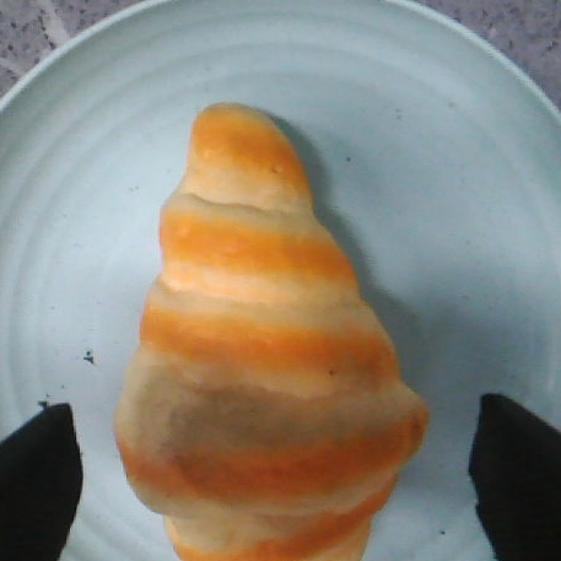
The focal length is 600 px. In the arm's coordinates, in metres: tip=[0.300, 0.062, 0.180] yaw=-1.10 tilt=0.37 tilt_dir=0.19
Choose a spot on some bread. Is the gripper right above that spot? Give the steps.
Bread: pixel (270, 422)
Where the gripper would land: (274, 413)
Offset right in the picture ~ -0.001 m
Offset up in the picture ~ -0.002 m
Picture right, in the arm's axes = (cos(yaw), sin(yaw)) = (cos(-1.10), sin(-1.10)) = (0.454, -0.891)
Picture up, in the arm's axes = (-sin(yaw), cos(yaw)) = (0.891, 0.454)
Move = offset right * picture right + offset up * picture up = -0.001 * (0.454, -0.891) + (-0.002) * (0.891, 0.454) = (-0.002, 0.000) m
New position = tip + move = (0.300, 0.062) + (-0.002, 0.000) = (0.298, 0.062) m
Distance to move = sqrt((-0.002)**2 + 0.000**2) = 0.002 m
Lined up (within 0.02 m)? 0.002 < 0.02, so yes
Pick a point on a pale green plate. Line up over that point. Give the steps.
Pale green plate: pixel (464, 201)
Where the gripper would land: (274, 413)
Offset right in the picture ~ 0.067 m
Offset up in the picture ~ 0.055 m
Picture right, in the arm's axes = (cos(yaw), sin(yaw)) = (cos(-1.10), sin(-1.10)) = (0.454, -0.891)
Picture up, in the arm's axes = (-sin(yaw), cos(yaw)) = (0.891, 0.454)
Move = offset right * picture right + offset up * picture up = 0.067 * (0.454, -0.891) + 0.055 * (0.891, 0.454) = (0.079, -0.035) m
New position = tip + move = (0.300, 0.062) + (0.079, -0.035) = (0.379, 0.027) m
Distance to move = sqrt(0.079**2 + (-0.035)**2) = 0.086 m
Lined up before moving (within 0.02 m)? 0.086 >= 0.02, so no
